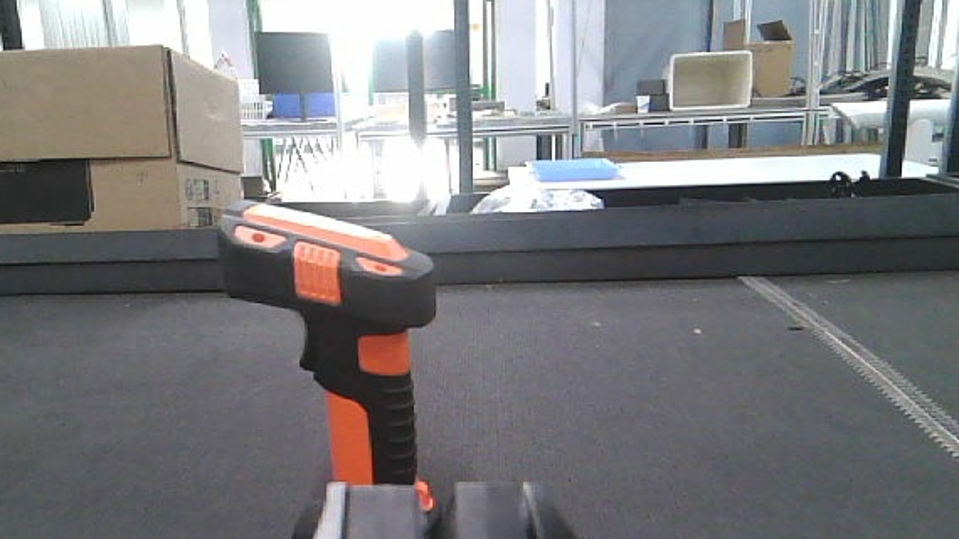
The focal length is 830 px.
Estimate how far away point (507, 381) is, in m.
0.675
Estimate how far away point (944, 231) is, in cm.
91.0
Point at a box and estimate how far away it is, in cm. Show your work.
Location: (98, 140)
Edge pixels: (65, 50), (68, 224)
Apparent size = √((68 - 65)² + (224 - 50)²) = 174 px
Real size ≈ 20.4 cm
Distance from the camera = focal length · real size / apparent size = 830 · 20.4 / 174 = 97.3 cm
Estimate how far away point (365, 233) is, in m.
0.388
